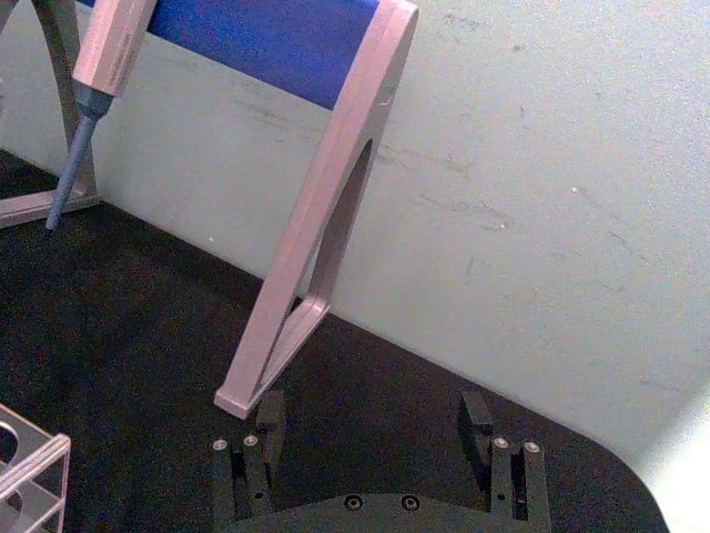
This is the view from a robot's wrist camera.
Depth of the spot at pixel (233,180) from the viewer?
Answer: 17.3 in
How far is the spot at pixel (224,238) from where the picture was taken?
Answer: 18.3 in
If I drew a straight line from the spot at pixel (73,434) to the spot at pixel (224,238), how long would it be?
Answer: 10.0 in
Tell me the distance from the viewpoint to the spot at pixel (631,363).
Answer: 15.3 in
